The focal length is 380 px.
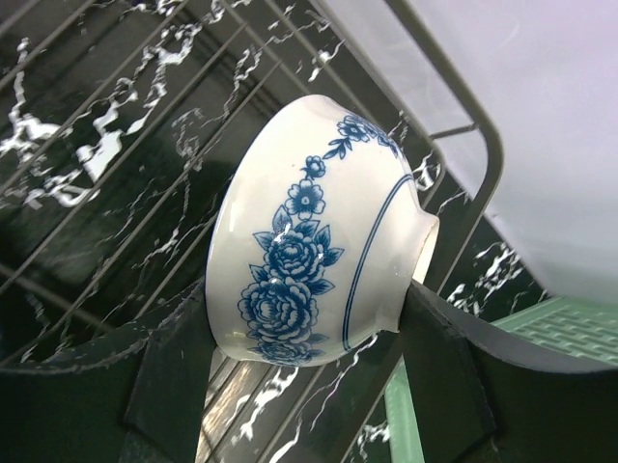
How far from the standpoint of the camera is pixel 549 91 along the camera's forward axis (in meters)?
0.227

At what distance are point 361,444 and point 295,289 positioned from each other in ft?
0.198

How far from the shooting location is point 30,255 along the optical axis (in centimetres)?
20.9

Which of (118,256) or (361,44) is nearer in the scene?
(118,256)

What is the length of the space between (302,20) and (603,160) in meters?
0.227

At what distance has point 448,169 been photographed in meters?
0.345

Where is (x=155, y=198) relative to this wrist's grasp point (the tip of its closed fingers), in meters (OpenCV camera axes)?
(-0.096, -0.043, 0.087)

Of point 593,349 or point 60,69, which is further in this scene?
point 593,349

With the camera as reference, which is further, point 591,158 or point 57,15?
point 591,158

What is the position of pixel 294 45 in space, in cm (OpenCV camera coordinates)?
(-1.3, -13.7, 27.0)

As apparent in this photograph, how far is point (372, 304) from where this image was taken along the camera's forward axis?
0.121 meters

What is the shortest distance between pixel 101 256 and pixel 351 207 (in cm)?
17.8

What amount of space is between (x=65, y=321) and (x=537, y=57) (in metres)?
0.313

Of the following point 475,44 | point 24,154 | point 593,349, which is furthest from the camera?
point 593,349

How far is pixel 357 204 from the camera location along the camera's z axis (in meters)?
0.115

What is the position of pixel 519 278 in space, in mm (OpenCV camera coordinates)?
(222, 46, 401)

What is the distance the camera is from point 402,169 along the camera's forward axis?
0.425ft

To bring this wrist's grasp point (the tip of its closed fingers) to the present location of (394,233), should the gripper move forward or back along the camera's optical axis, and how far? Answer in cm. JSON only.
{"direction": "back", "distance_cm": 3.0}

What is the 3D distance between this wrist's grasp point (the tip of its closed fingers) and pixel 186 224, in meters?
0.128

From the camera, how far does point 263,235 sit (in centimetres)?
11.1

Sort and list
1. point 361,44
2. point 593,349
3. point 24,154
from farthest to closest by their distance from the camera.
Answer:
1. point 593,349
2. point 361,44
3. point 24,154

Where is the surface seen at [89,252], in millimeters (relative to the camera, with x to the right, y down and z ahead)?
(-132, 10, 221)

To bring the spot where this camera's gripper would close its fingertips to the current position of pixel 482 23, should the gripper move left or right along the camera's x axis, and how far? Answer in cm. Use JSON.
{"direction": "right", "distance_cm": 10.0}

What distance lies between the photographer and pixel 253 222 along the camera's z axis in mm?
111

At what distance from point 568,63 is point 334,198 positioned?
0.185 meters

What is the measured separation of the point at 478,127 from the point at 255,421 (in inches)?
7.78

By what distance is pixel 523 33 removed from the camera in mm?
208
